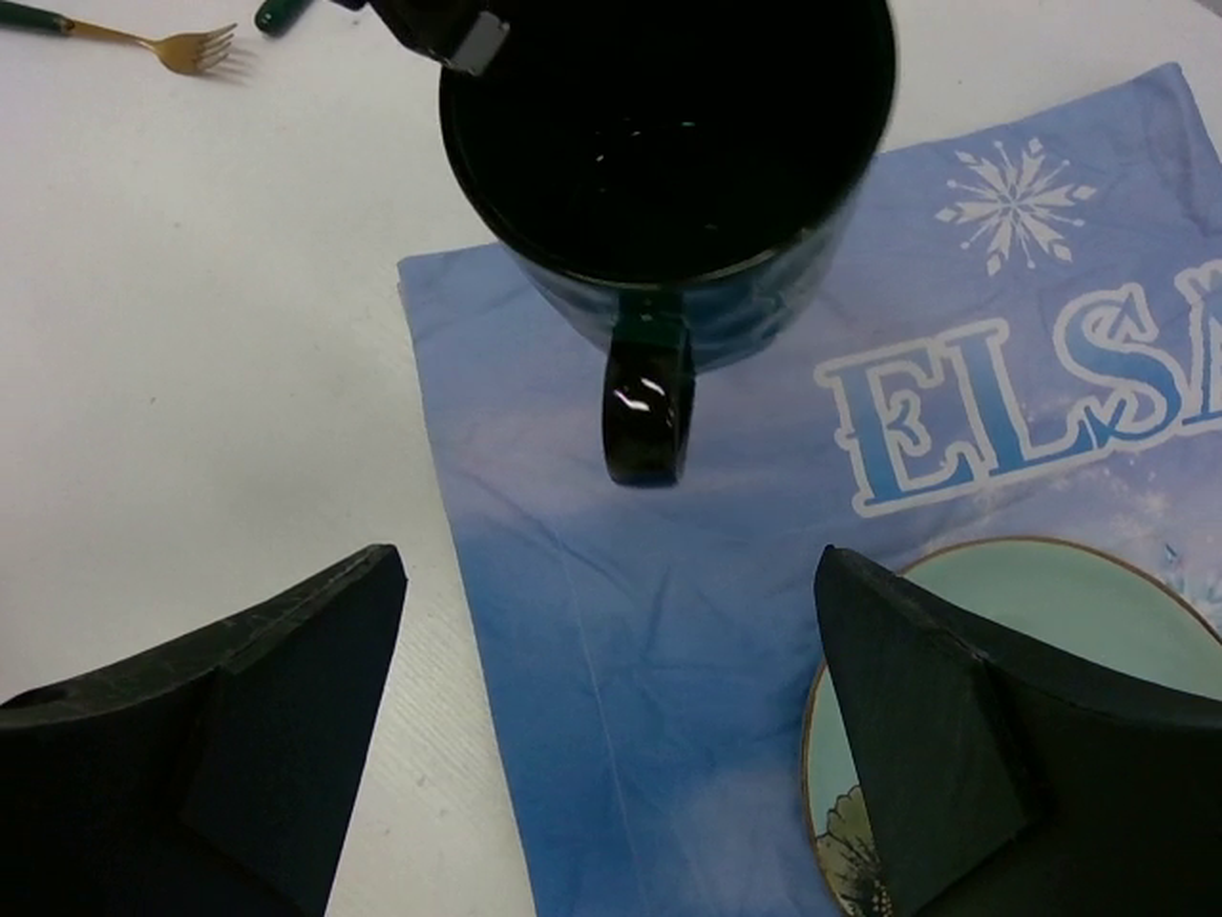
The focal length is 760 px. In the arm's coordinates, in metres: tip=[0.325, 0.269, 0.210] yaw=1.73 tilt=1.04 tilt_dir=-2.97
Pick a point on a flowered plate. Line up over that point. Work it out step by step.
Flowered plate: at (1062, 593)
Going straight down, the gripper lands at: (624, 582)
Gap right in the picture ≈ 0.194 m
Gap up in the picture ≈ -0.007 m
Picture right, in the arm's axes = (cos(yaw), sin(yaw)) = (cos(1.73), sin(1.73)) = (-0.159, 0.987)
Picture up, in the arm's axes = (-sin(yaw), cos(yaw)) = (-0.987, -0.159)
Move = gap right × picture right + gap up × picture up = 0.194 × (-0.159, 0.987) + (-0.007) × (-0.987, -0.159) = (-0.024, 0.193) m
New position = tip + move = (0.325, 0.269) + (-0.024, 0.193) = (0.301, 0.462) m
Distance to move = √((-0.024)² + 0.193²) = 0.194 m
Lined up before the move (within 0.02 m)? 0.194 ≥ 0.02, so no
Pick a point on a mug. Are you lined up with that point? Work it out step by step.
Mug: at (673, 201)
Going straight down, the gripper lands at: (624, 582)
Gap right in the picture ≈ 0.017 m
Gap up in the picture ≈ 0.101 m
Picture right, in the arm's axes = (cos(yaw), sin(yaw)) = (cos(1.73), sin(1.73)) = (-0.159, 0.987)
Picture up, in the arm's axes = (-sin(yaw), cos(yaw)) = (-0.987, -0.159)
Move = gap right × picture right + gap up × picture up = 0.017 × (-0.159, 0.987) + 0.101 × (-0.987, -0.159) = (-0.102, 0.001) m
New position = tip + move = (0.325, 0.269) + (-0.102, 0.001) = (0.223, 0.270) m
Distance to move = √((-0.102)² + 0.001²) = 0.102 m
Lined up (within 0.02 m)? 0.102 ≥ 0.02, so no
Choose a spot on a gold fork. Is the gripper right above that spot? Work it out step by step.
Gold fork: at (193, 52)
Going straight down, the gripper lands at: (624, 582)
Gap right in the picture ≈ -0.229 m
Gap up in the picture ≈ 0.280 m
Picture right, in the arm's axes = (cos(yaw), sin(yaw)) = (cos(1.73), sin(1.73)) = (-0.159, 0.987)
Picture up, in the arm's axes = (-sin(yaw), cos(yaw)) = (-0.987, -0.159)
Move = gap right × picture right + gap up × picture up = -0.229 × (-0.159, 0.987) + 0.280 × (-0.987, -0.159) = (-0.240, -0.271) m
New position = tip + move = (0.325, 0.269) + (-0.240, -0.271) = (0.085, -0.002) m
Distance to move = √((-0.240)² + (-0.271)²) = 0.362 m
Lined up (within 0.02 m)? 0.362 ≥ 0.02, so no
